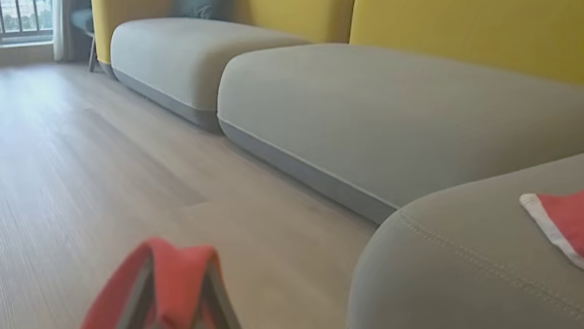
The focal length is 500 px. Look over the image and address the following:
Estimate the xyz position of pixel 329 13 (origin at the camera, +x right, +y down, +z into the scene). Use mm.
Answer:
(135, -613, 2138)

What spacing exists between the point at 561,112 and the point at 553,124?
2.32 inches

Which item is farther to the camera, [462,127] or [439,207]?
[462,127]

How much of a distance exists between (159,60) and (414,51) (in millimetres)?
1050

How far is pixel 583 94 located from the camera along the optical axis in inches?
49.09

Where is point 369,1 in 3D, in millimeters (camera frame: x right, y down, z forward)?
(275, -611, 2007)

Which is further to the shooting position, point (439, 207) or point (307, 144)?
point (307, 144)

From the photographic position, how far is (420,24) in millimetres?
1837

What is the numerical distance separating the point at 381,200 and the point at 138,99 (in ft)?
5.254

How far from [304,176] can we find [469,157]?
546 millimetres

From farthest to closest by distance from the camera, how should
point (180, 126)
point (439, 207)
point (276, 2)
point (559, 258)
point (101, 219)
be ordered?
1. point (276, 2)
2. point (180, 126)
3. point (101, 219)
4. point (439, 207)
5. point (559, 258)

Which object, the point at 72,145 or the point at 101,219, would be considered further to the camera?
the point at 72,145

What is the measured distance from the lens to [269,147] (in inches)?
63.69

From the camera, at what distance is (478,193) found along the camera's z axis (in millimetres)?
693

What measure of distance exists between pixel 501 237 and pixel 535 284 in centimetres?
7.0

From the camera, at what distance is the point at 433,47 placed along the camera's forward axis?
1.802 metres

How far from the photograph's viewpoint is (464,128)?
1.082m

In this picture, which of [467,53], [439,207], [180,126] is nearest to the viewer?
[439,207]

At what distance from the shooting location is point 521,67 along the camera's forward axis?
1.562m

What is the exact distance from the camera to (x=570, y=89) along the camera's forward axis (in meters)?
1.294

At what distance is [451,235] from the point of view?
62.5 cm

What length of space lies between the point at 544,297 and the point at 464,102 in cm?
70.6

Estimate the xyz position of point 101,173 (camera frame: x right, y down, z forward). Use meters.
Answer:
(-0.641, 0.026, 1.574)
